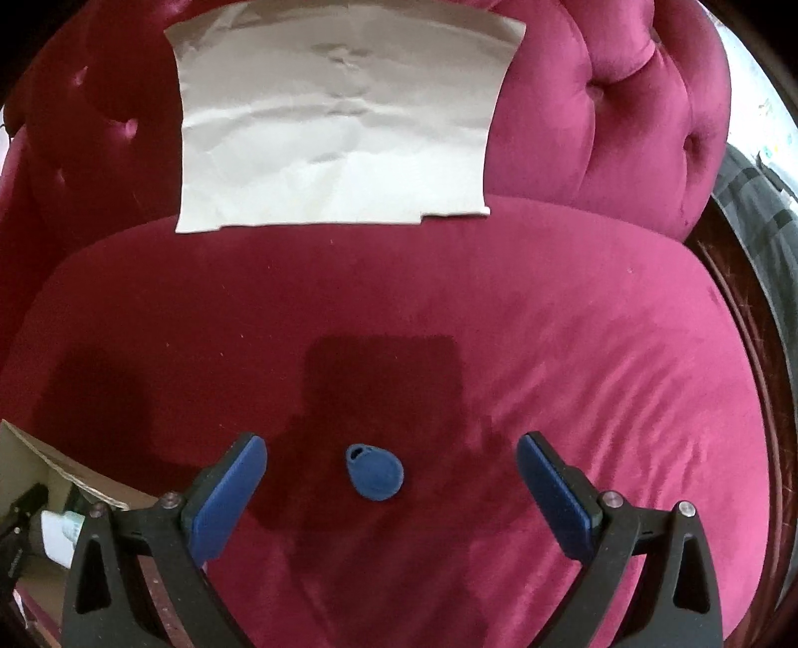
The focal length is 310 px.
[request] teleop here, will the blue key fob fit between the pads at 40 mm open? True or false?
[reply] true
[request] What depth does the camera see the blue key fob at? Give it in mm.
[reply] 149
